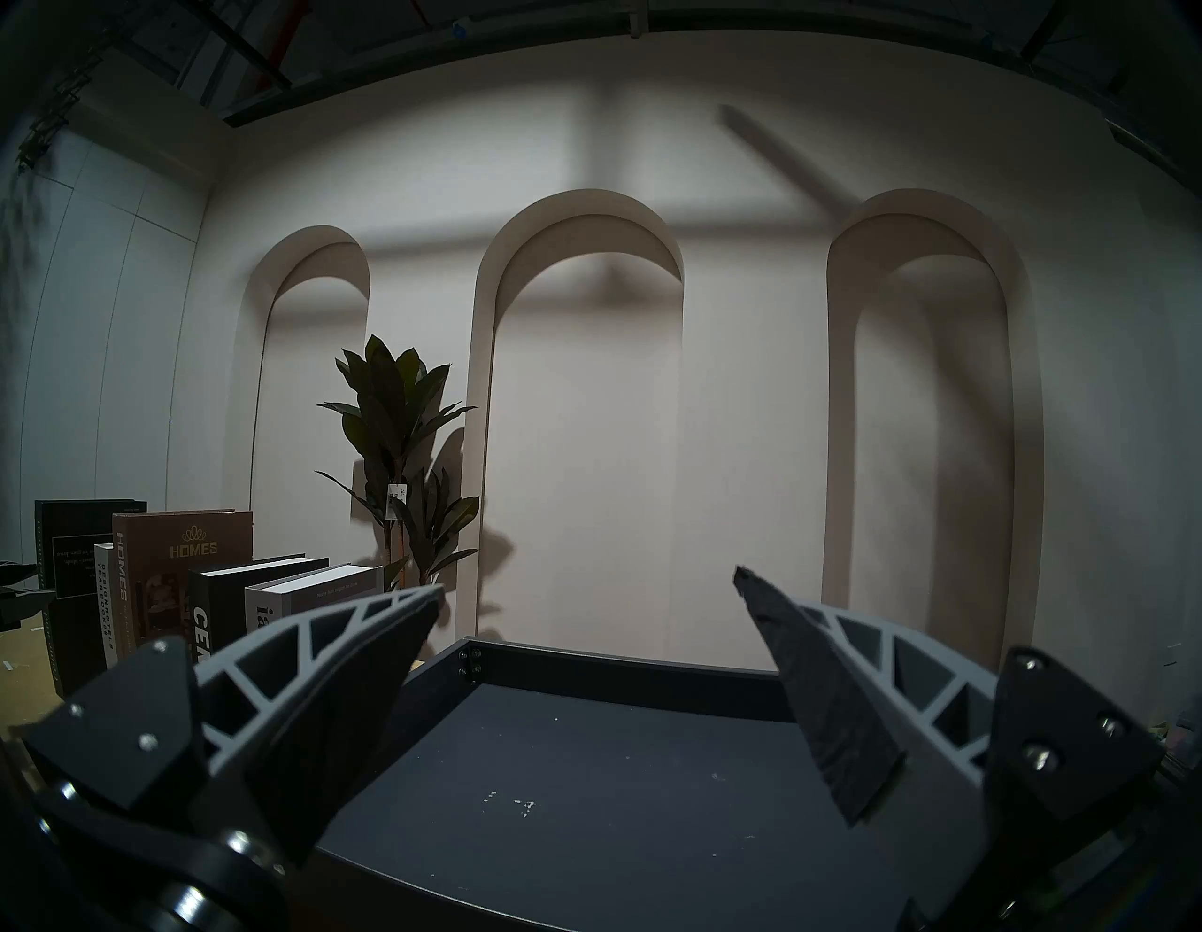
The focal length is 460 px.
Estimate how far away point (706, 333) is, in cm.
155.8
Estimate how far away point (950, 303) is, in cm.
156.6
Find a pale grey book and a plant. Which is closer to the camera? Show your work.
Pale grey book: at (273, 600), depth ≈ 36.9 cm
Plant: at (432, 519), depth ≈ 165.2 cm
Depths: 36.9 < 165.2
Closer: pale grey book
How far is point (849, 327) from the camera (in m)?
1.644
